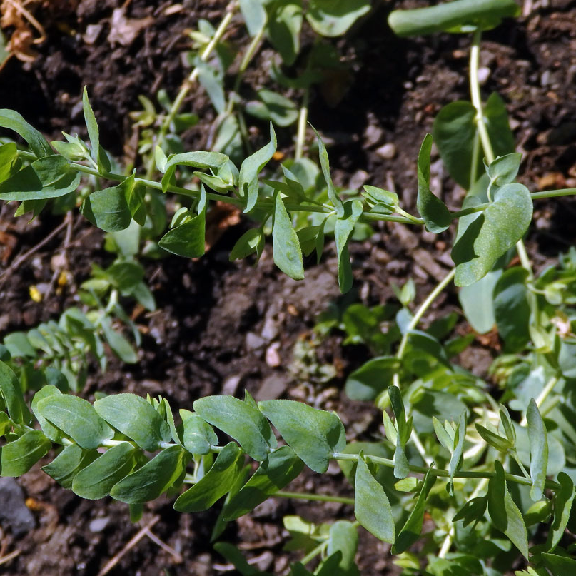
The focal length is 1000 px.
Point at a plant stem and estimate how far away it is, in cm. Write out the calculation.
Position in the image: (423, 311)
Opposite edges: (392, 382), (452, 268)
Size in pixels = sqrt((452 - 392)^2 + (382 - 268)^2) = 129 px
Actual size: about 4.6 cm
Distance from the camera = focal length * actual size / size in pixels = 1000 * 4.6 / 129 = 35.7 cm
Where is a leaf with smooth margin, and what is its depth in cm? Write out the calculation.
Position in the image: (455, 16)
Opposite edges: (388, 24), (518, 5)
Size in pixels = sqrt((518 - 388)^2 + (24 - 5)^2) = 131 px
Actual size: about 4.8 cm
Distance from the camera = focal length * actual size / size in pixels = 1000 * 4.8 / 131 = 36.6 cm
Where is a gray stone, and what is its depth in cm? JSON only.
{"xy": [5, 504], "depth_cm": 40.1}
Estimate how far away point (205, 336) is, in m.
0.413
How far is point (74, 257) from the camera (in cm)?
41.9
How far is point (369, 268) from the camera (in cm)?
41.3
